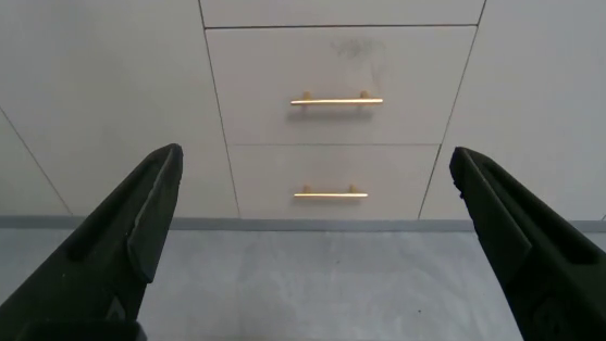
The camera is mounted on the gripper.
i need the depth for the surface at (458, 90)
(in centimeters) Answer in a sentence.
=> I'd say 64.2 cm.
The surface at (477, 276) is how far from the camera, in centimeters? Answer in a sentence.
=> It's roughly 83.2 cm from the lens.
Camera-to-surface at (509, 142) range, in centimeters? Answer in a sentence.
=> Its depth is about 73.0 cm.
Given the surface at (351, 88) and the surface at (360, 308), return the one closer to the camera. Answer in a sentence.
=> The surface at (351, 88) is the nearer one.
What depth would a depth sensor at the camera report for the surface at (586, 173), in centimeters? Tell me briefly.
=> Somewhere near 79.5 cm.
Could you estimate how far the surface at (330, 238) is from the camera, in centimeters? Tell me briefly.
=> About 87.5 cm from the camera.
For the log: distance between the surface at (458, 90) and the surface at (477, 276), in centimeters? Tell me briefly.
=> approx 44.9 cm
